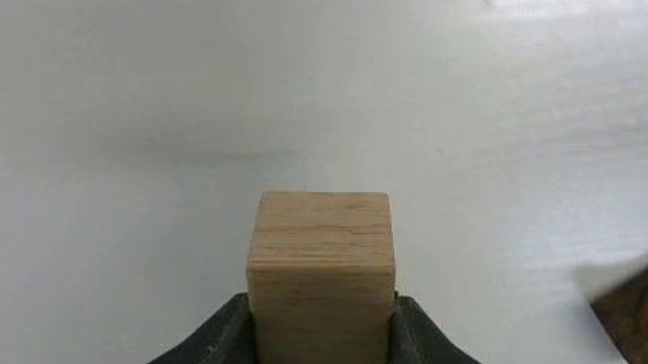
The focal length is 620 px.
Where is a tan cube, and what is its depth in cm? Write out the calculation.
Position in the image: (323, 249)
Edges: (248, 280), (393, 280)
Size in the image = 393 − 248 = 145 px
True size ≈ 3.0 cm
Distance = focal length × true size ÷ size in the image = 620 × 3.0 ÷ 145 = 12.8 cm
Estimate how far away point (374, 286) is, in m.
0.12
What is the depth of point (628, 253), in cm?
22.0
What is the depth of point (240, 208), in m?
0.23
